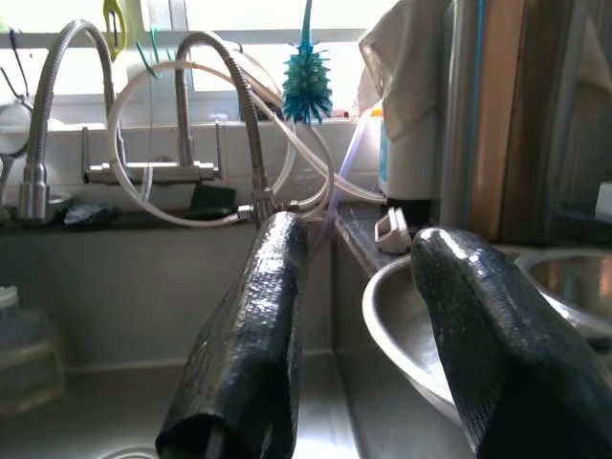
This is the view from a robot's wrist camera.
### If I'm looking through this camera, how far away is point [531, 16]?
Looking through the camera, point [531, 16] is about 32.3 centimetres away.

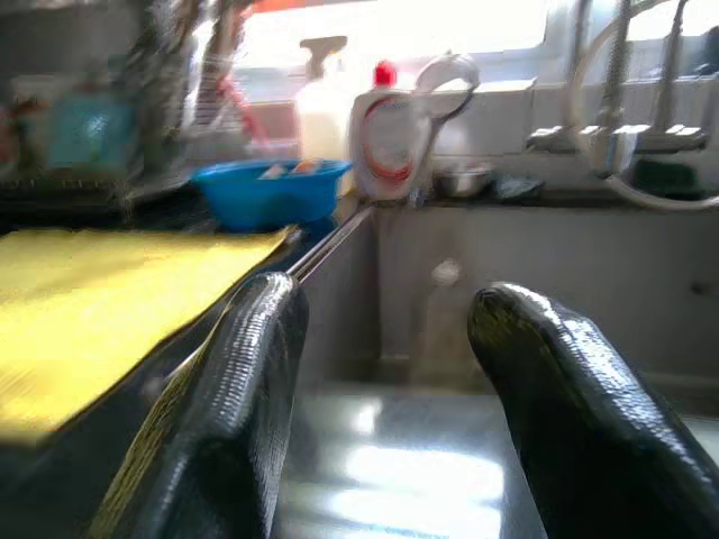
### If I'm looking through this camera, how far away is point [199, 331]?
Looking through the camera, point [199, 331] is about 24.1 centimetres away.

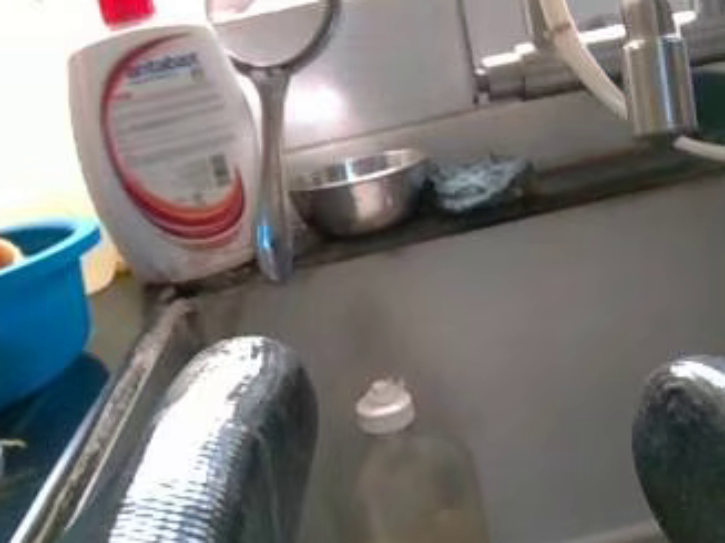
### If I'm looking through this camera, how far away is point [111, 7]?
Looking through the camera, point [111, 7] is about 49.5 centimetres away.

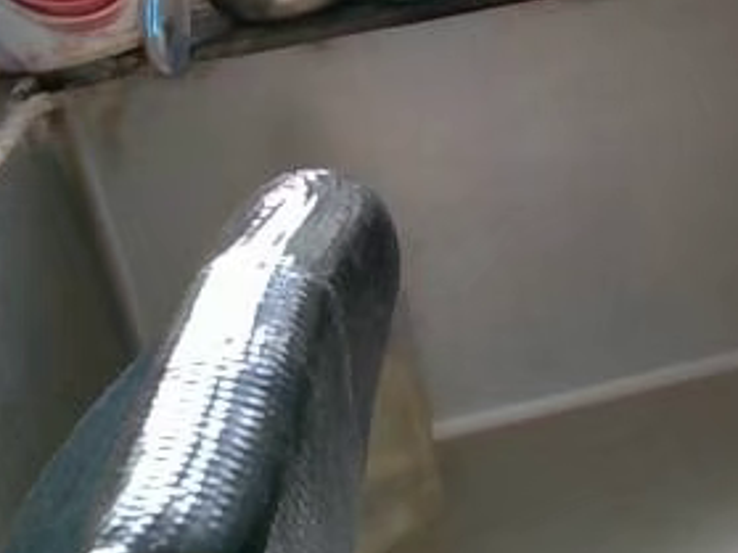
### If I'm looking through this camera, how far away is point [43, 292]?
Looking through the camera, point [43, 292] is about 43.4 centimetres away.

